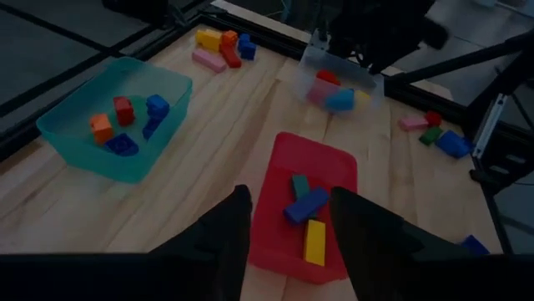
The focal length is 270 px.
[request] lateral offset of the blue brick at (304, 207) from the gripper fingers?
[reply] Right by 3.9 centimetres.
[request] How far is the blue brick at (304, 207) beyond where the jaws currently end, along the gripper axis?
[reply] 22.9 centimetres.
